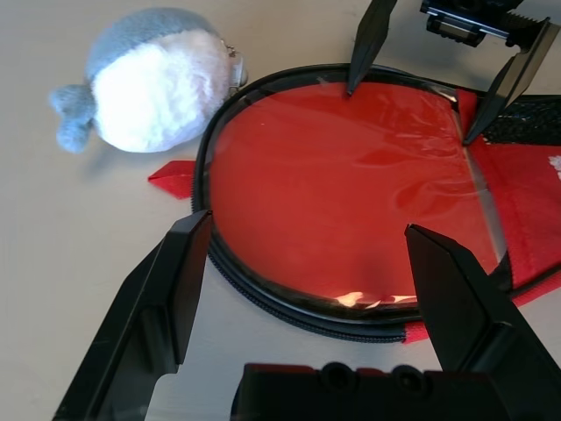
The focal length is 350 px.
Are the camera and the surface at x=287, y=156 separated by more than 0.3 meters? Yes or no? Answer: no
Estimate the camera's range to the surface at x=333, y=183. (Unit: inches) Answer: 7.3 inches
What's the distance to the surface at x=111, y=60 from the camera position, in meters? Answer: 0.186 meters
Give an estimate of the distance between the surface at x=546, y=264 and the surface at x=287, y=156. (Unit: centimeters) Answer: 13.5 centimeters
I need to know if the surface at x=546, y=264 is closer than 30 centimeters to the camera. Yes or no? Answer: yes
